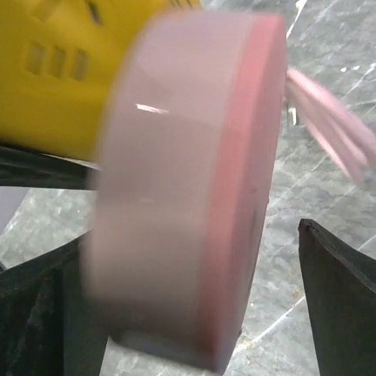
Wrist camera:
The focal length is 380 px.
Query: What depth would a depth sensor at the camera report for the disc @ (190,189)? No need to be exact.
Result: 7 centimeters.
